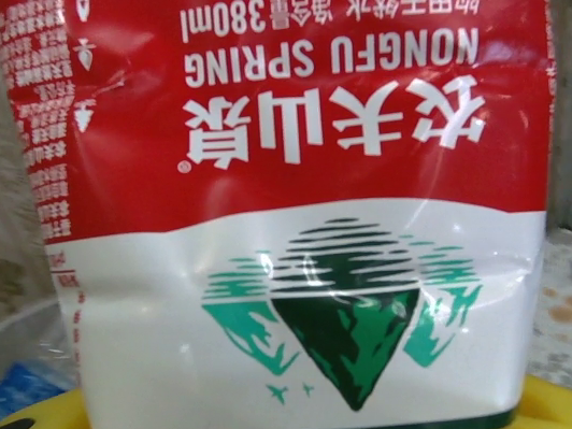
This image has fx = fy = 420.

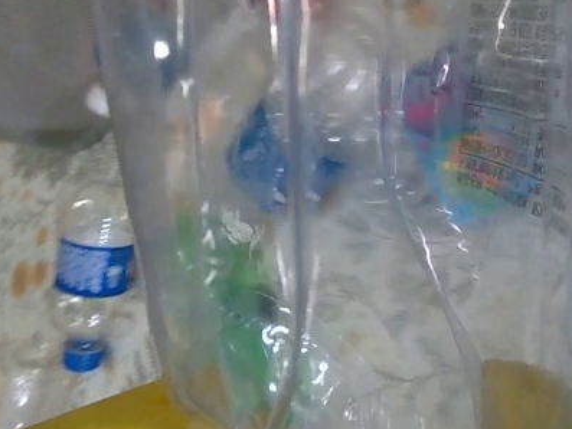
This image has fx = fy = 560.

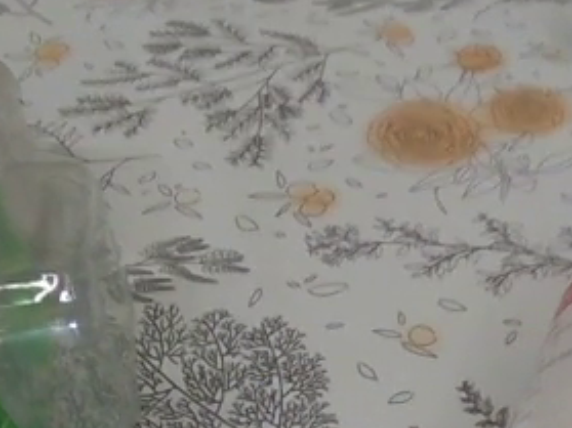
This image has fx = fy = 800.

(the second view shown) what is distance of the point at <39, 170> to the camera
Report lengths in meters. 0.636 m
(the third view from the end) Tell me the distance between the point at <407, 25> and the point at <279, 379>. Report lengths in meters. 0.052 m
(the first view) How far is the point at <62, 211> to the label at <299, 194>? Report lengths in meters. 0.034 m
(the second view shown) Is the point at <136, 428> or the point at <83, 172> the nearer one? the point at <136, 428>
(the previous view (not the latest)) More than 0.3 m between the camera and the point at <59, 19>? yes
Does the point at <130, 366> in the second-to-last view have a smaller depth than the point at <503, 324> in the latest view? no
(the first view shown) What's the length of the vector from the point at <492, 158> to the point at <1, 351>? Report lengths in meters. 0.526 m
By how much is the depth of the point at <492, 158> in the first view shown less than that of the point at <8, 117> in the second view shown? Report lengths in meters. 0.442 m
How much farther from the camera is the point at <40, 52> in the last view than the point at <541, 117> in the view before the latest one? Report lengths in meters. 0.151 m
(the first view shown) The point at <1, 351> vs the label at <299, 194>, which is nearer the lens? the label at <299, 194>
